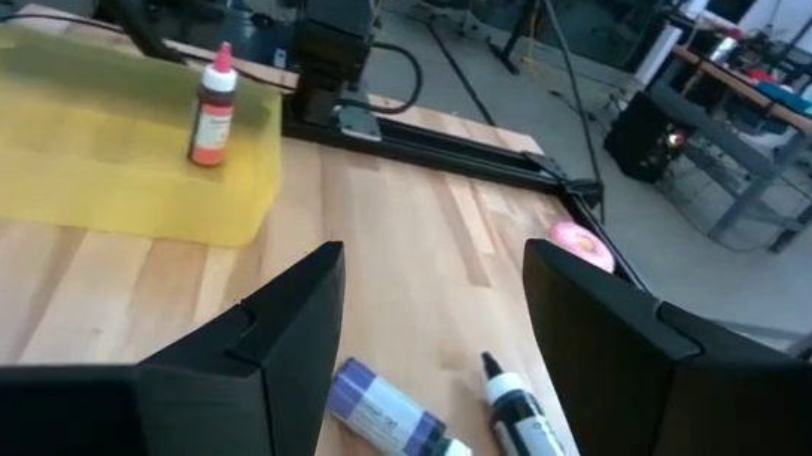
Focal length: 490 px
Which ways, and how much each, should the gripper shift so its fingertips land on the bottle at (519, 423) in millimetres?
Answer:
68 mm right; 209 mm down; 150 mm forward.
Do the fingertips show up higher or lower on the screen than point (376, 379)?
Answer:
Higher.
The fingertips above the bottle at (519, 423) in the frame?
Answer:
Yes.
